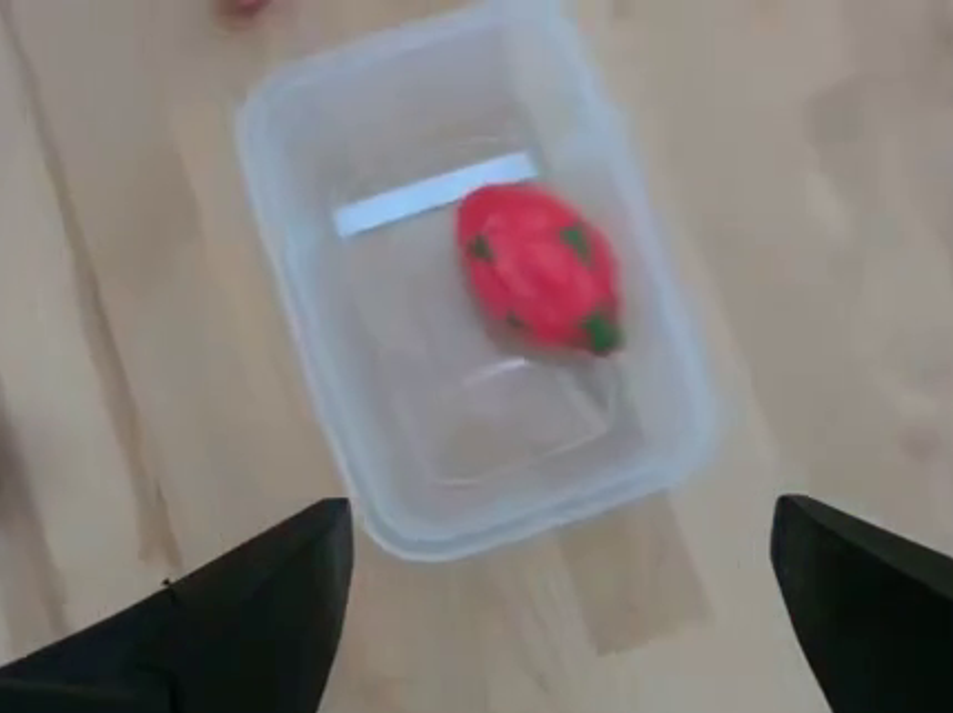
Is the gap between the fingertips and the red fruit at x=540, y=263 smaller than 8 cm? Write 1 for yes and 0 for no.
0
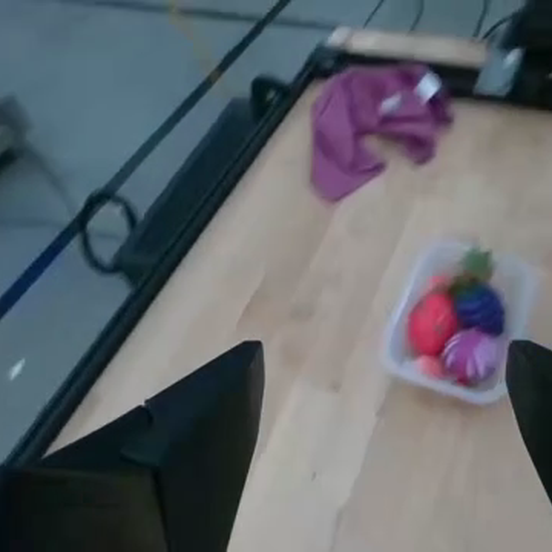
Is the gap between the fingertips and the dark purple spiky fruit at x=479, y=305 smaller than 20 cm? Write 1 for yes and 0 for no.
0
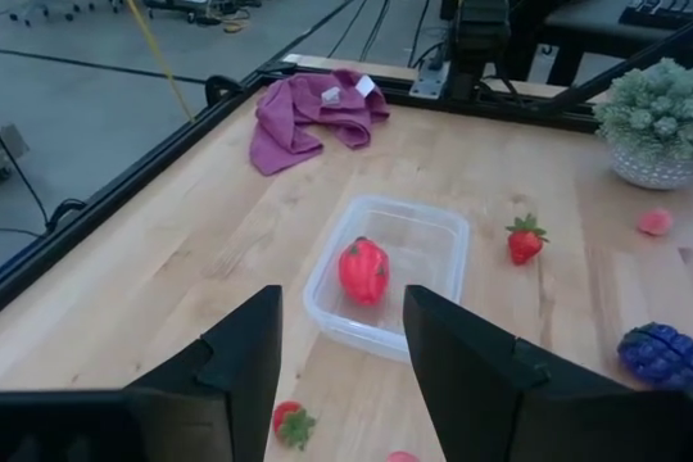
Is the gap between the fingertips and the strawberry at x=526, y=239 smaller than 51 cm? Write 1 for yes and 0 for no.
1
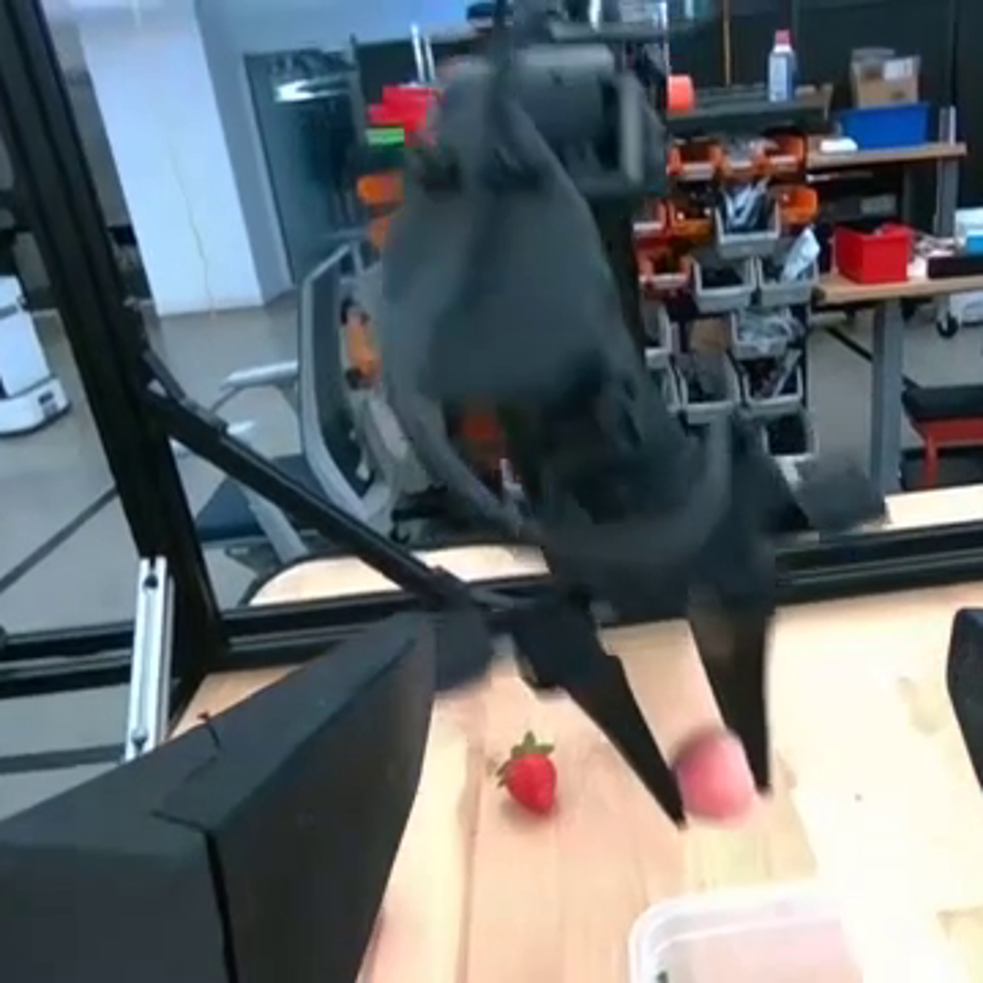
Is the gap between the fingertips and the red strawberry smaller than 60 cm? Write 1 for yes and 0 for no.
1
